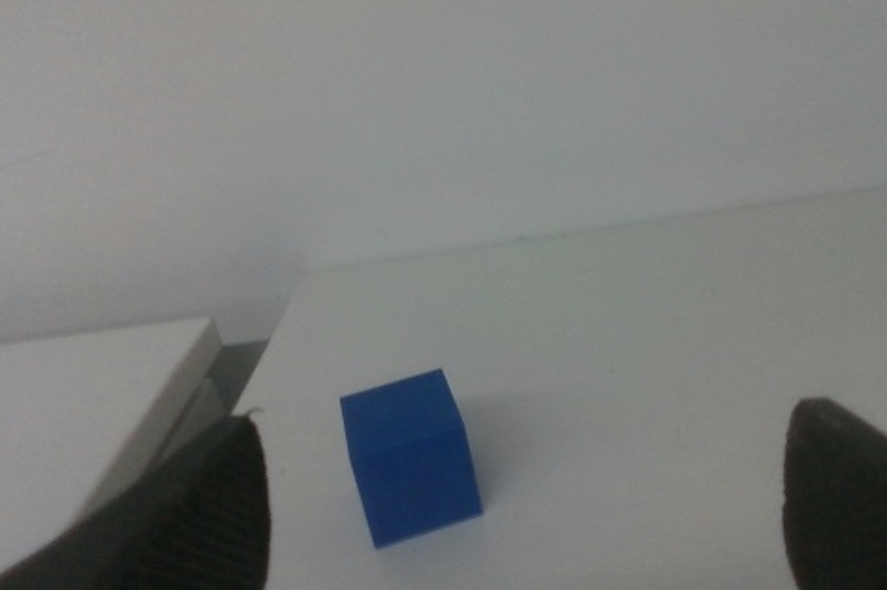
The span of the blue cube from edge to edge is 4.9 centimetres.
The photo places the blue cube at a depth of 35.9 centimetres.
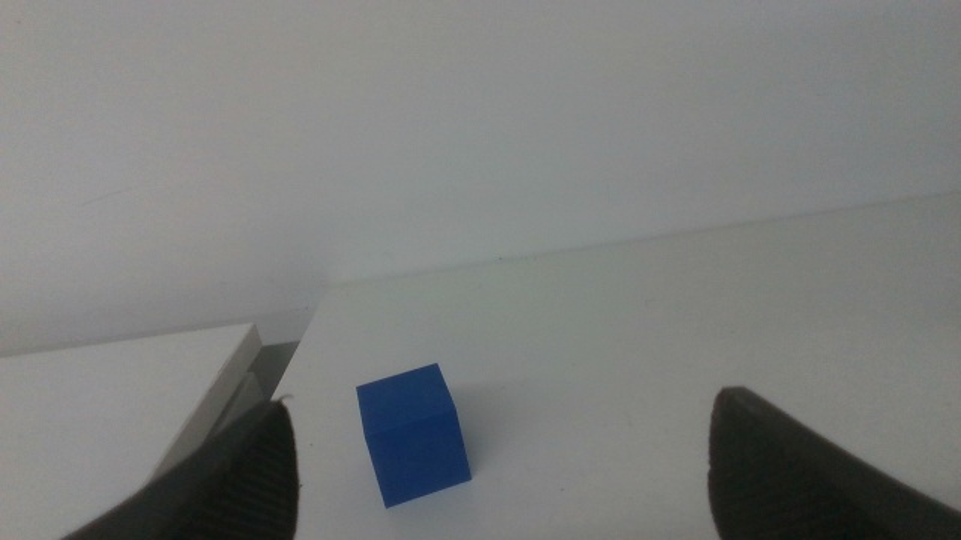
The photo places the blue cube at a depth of 35.9 centimetres.
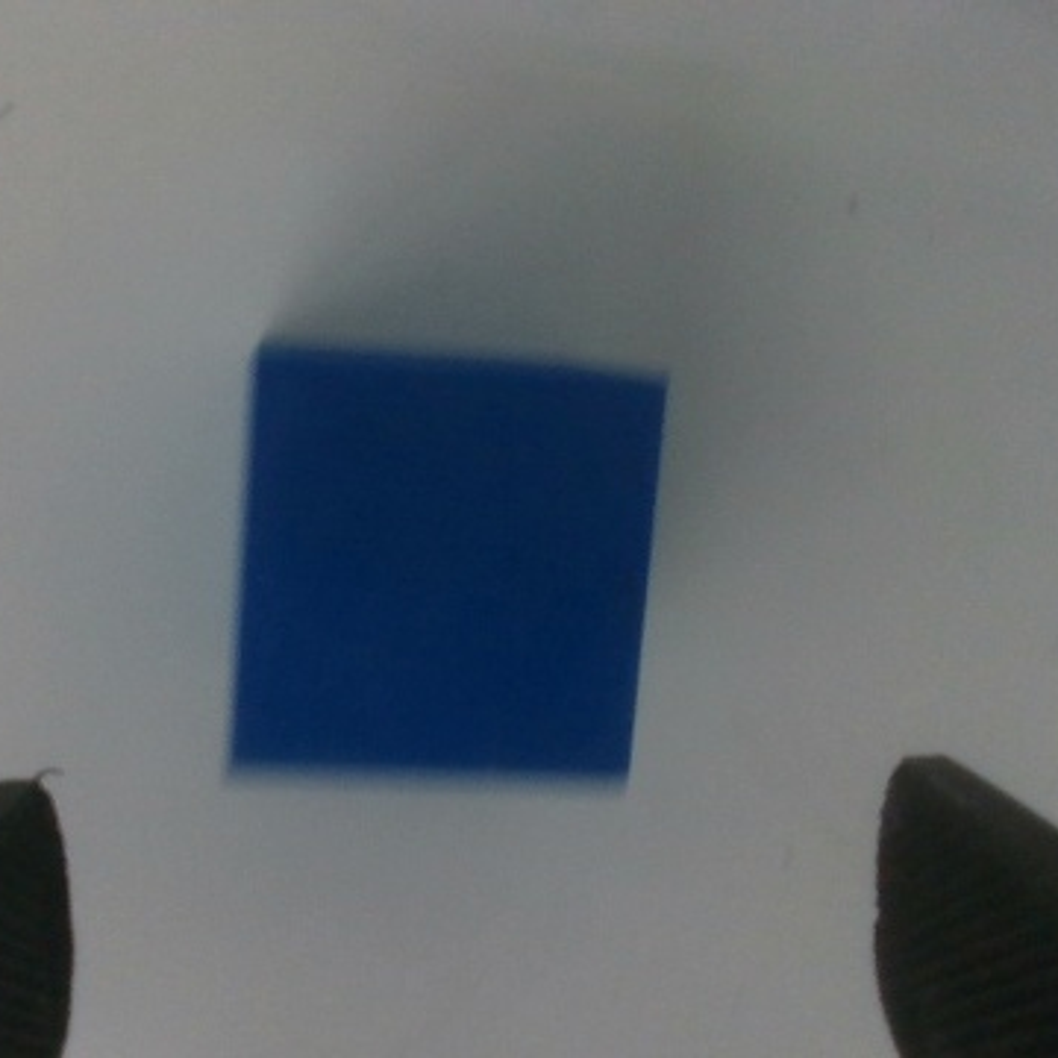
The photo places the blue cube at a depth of 15.9 centimetres.
